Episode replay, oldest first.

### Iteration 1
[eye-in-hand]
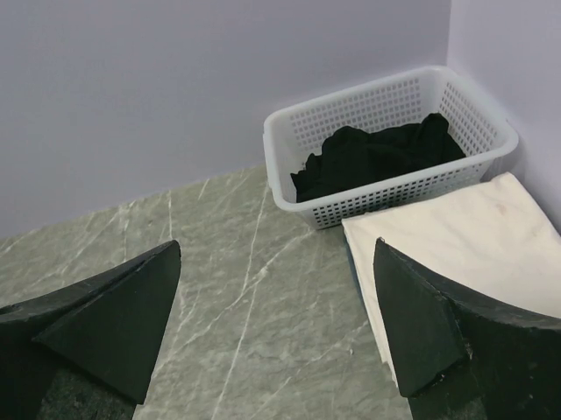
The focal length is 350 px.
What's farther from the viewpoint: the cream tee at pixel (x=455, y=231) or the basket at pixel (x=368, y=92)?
basket

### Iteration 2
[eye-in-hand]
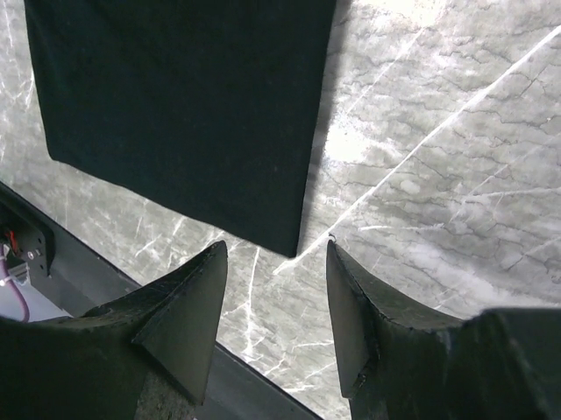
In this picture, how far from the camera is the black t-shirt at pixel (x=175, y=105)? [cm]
23.9
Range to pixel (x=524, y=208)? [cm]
16.2
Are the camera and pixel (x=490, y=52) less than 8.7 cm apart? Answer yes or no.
No
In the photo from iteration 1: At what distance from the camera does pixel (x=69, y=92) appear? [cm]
59.4
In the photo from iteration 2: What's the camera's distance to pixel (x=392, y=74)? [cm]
17.0

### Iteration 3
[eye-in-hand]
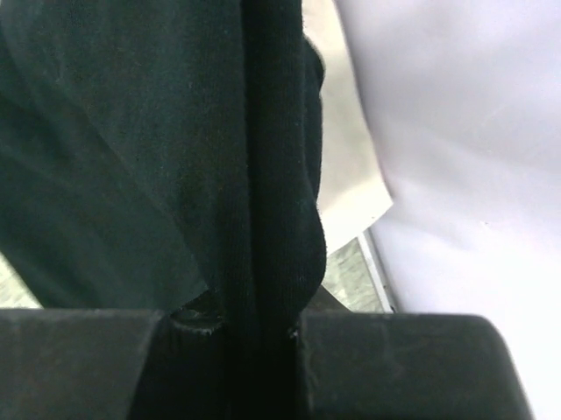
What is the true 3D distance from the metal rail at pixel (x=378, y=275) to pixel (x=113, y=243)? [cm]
27.1
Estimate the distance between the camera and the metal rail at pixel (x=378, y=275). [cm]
38.3
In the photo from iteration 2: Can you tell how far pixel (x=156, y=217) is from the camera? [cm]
29.3
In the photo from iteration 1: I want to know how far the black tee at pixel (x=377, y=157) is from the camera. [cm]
54.3
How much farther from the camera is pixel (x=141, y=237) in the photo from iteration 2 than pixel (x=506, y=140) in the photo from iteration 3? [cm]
12.7
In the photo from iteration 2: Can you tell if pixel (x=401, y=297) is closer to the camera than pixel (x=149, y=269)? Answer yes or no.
Yes
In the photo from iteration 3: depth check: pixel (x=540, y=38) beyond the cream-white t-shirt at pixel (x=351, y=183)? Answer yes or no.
No
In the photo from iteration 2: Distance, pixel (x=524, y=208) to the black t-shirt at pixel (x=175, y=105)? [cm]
21.7
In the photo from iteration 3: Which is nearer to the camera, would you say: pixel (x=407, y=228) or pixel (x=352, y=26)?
pixel (x=352, y=26)
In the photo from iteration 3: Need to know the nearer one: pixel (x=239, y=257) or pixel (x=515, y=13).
pixel (x=239, y=257)
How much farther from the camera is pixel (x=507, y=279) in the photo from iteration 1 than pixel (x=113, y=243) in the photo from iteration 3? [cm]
15.4
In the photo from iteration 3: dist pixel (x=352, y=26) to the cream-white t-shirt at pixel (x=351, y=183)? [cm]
12.1
